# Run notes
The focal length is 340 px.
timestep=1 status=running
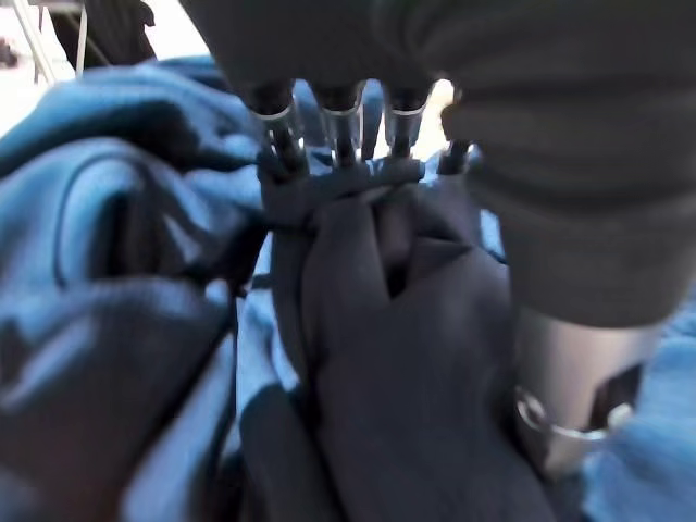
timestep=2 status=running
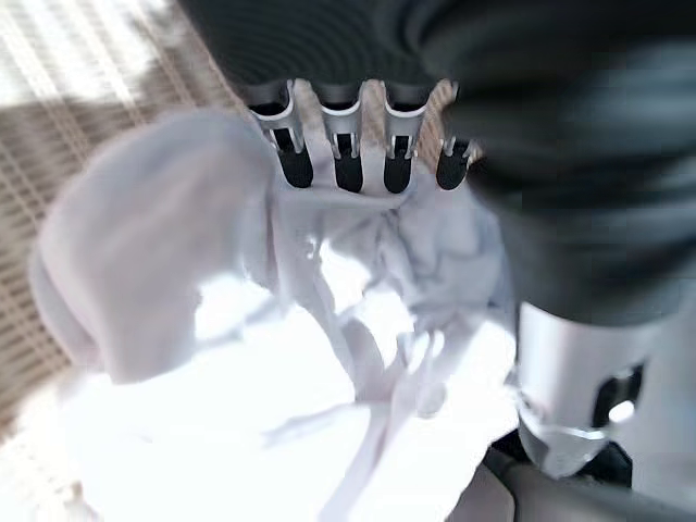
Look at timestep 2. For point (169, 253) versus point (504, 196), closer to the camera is point (504, 196).
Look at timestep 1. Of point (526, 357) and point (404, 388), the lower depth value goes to point (526, 357).
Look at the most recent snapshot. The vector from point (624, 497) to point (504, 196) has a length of 23 centimeters.
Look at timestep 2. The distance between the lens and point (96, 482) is 13 centimeters.
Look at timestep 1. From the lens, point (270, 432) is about 9 centimeters away.
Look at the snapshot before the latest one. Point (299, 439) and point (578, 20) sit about 10 centimeters from each other.
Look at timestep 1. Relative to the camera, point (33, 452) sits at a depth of 8 centimeters.
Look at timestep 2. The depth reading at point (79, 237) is 12 centimeters.
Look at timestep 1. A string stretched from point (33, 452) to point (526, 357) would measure 12 centimeters.
